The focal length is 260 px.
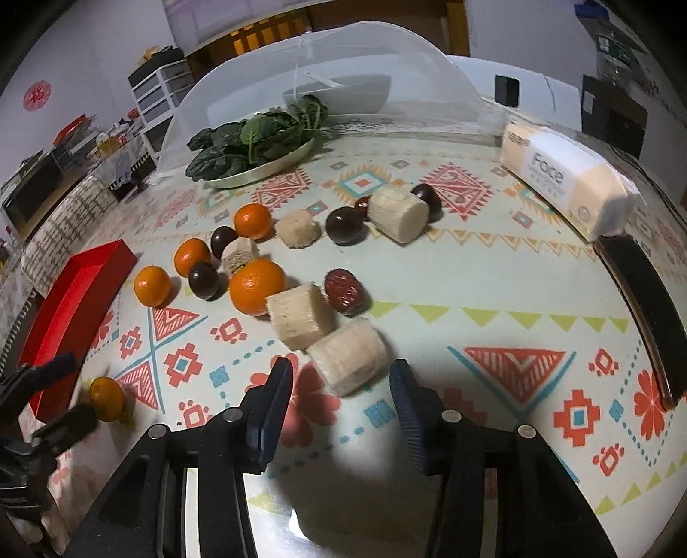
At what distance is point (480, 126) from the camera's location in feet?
0.811

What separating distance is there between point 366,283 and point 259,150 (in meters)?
0.242

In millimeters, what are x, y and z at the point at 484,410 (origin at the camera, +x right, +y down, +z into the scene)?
(71, 55, 105)

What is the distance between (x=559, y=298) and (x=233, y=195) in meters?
0.336

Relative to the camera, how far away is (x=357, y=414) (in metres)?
0.118

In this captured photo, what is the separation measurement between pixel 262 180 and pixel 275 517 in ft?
1.061

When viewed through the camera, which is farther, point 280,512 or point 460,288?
point 460,288

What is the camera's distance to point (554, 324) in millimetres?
120

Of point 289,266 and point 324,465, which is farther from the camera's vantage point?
point 289,266

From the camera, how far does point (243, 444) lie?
0.228 feet

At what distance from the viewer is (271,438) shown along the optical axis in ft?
0.249

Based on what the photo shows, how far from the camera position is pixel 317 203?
0.763ft

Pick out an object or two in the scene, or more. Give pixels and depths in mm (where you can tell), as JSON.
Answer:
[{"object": "pale sugarcane chunk", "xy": [349, 359], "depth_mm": 112}, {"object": "black phone", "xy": [644, 301]}, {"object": "tissue pack", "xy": [563, 180]}, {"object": "mesh food cover", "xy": [322, 65]}, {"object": "red date", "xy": [345, 290], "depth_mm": 144}]

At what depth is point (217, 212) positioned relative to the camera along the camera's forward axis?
0.266m

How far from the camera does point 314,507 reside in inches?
3.63

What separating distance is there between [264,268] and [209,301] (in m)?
0.070

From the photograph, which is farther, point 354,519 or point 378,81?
point 378,81

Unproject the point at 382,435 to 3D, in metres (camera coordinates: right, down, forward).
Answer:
(0.020, 0.065, 0.110)
